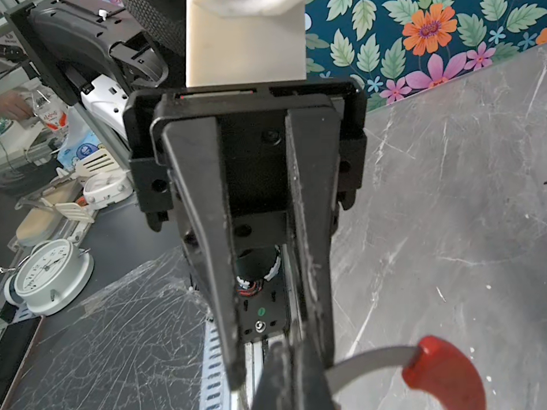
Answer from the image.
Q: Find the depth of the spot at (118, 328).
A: It's about 62 cm away.
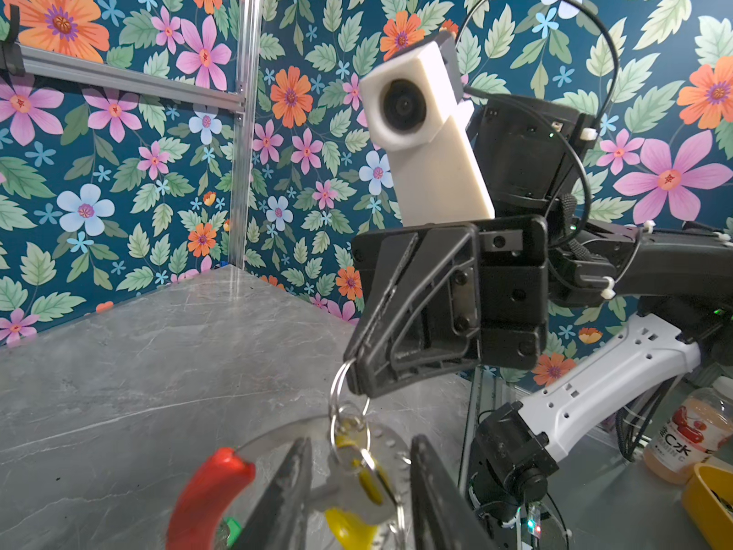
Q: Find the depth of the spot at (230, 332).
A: It's about 63 cm away.
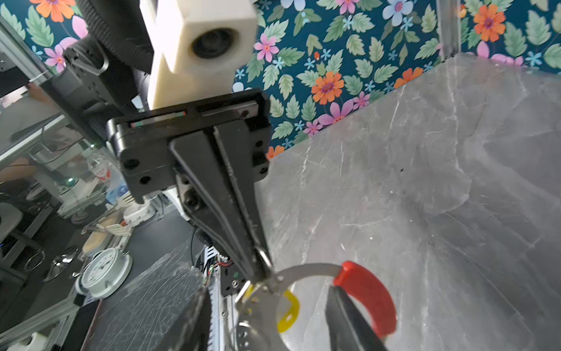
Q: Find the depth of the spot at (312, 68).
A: It's about 73 cm away.
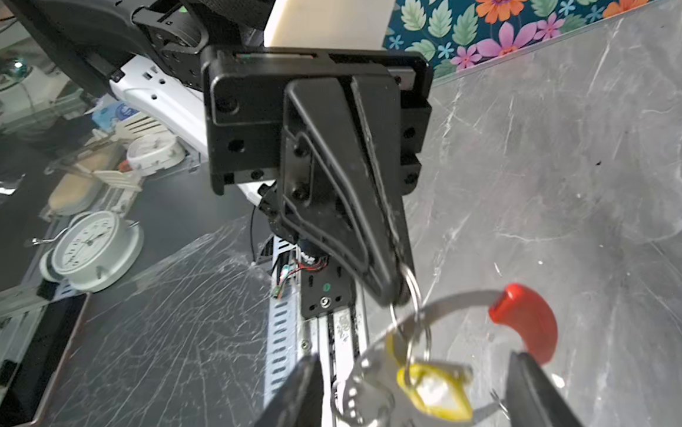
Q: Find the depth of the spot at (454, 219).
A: It's about 54 cm away.
